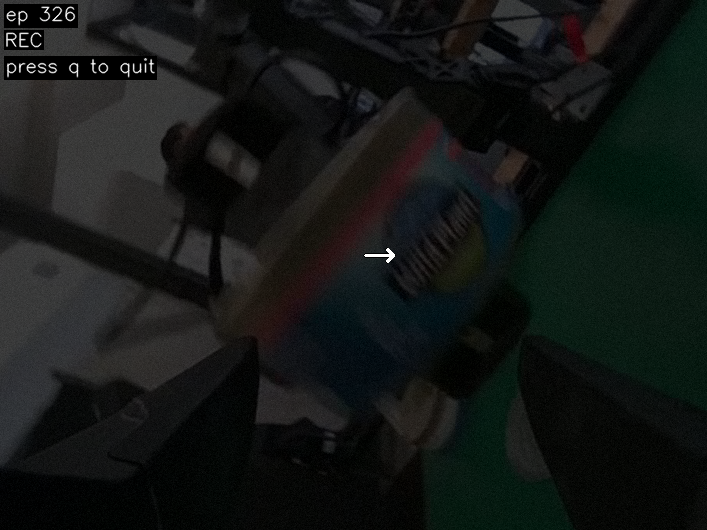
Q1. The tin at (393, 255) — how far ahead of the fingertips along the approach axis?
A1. The remaining forward travel before the fingers are even with the tin at (393, 255) is 6 millimetres.

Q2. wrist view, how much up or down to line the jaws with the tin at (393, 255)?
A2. Viewed through the wrist-mounted camera, the tin at (393, 255) is displaced vertically from the gripper's boresight by 22 millimetres up.

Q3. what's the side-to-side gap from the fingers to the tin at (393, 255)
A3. I need to move sideways to line up with the tin at (393, 255), and the move is 2 millimetres left.

